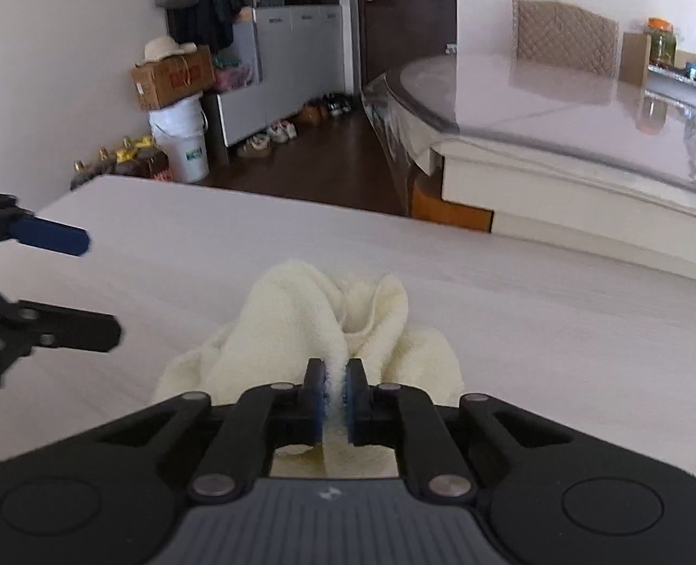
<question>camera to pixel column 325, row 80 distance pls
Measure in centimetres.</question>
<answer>Close to 296.9 cm.</answer>
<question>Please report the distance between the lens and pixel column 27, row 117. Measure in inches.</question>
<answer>Estimated at 49.8 in.</answer>
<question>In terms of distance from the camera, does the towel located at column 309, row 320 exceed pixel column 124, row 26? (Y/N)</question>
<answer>N.</answer>
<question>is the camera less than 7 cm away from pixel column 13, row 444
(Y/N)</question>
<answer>N.</answer>
